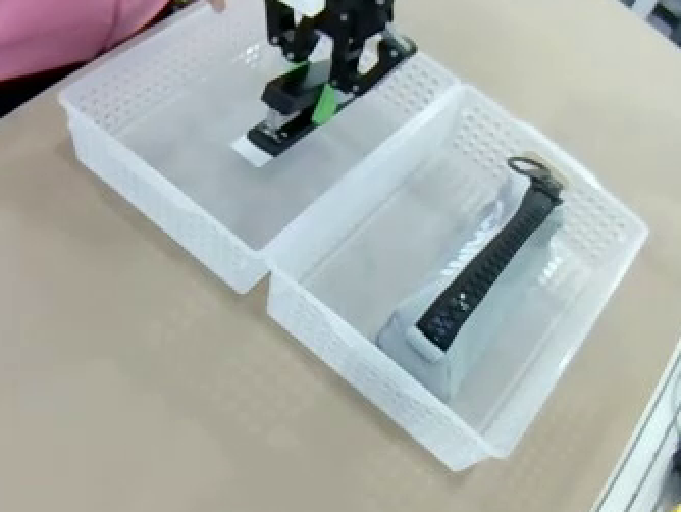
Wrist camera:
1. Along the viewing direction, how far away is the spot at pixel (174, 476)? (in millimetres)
483
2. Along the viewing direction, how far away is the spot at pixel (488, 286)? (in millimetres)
524
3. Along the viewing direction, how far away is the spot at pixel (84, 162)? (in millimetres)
598
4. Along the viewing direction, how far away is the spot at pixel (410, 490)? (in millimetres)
523
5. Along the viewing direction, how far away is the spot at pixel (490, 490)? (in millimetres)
540
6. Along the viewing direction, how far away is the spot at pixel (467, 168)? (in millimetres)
715
